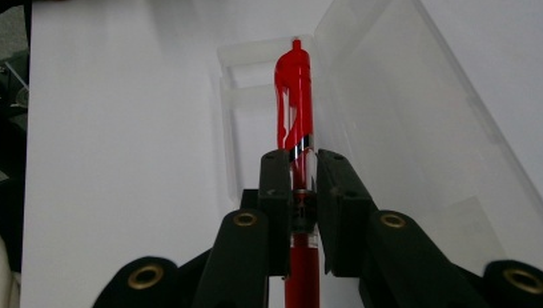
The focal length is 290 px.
point <145, 173>–the red pen at <296, 113> distance (inches)	5.0
the red pen at <296, 113> distance to camera (inches)	4.2
distance from point <372, 76> to point <313, 27> (inches)	3.4
Euclidean point <71, 229>–point <296, 212> (inches)	6.3
point <313, 27> camera depth (inches)	9.8
Euclidean distance point <274, 58> to point <167, 7> (inches)	4.8
point <372, 76> camera range (inches)	7.6
farther object (point <296, 212> | point <274, 58>)	point <274, 58>
